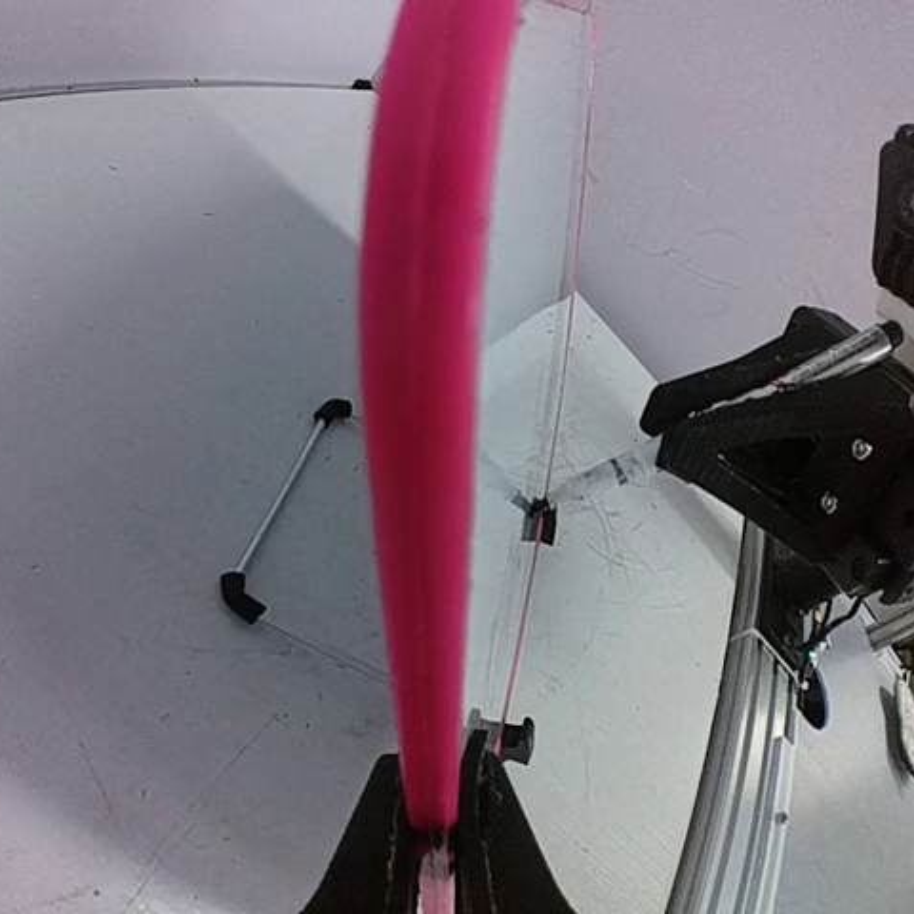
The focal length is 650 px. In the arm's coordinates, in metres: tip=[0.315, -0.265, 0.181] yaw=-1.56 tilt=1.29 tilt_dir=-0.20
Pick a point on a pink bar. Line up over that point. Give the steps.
Pink bar: pixel (448, 61)
Where the gripper would land: (170, 852)
Offset right in the image ≈ -0.054 m, after correcting for the viewing angle (in raw pixels, the point is right of the landing spot)
Offset up in the image ≈ 0.017 m
Image right, in the arm's axes = (cos(yaw), sin(yaw)) = (cos(-1.56), sin(-1.56)) = (0.011, -1.000)
Image up, in the arm's axes = (-sin(yaw), cos(yaw)) = (1.000, 0.011)
Move = offset right × image right + offset up × image up = -0.054 × (0.011, -1.000) + 0.017 × (1.000, 0.011) = (0.016, 0.054) m
New position = tip + move = (0.315, -0.265) + (0.016, 0.054) = (0.331, -0.211) m
Distance to move = √(0.016² + 0.054²) = 0.056 m
Lined up to begin with (within 0.02 m)? 0.056 ≥ 0.02, so no
